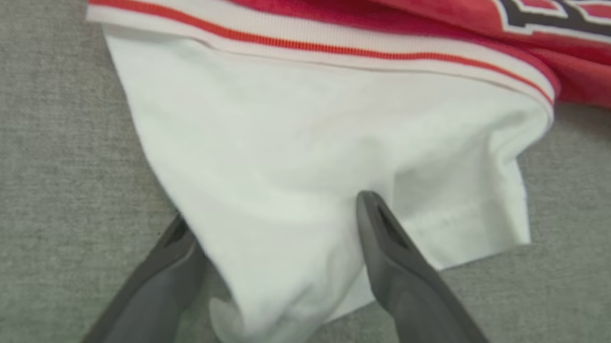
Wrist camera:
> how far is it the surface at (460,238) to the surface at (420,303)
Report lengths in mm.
49mm
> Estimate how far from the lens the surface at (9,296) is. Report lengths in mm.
It's 75mm away.
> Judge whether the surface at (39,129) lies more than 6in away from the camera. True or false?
False.
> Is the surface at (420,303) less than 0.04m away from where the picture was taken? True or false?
False.
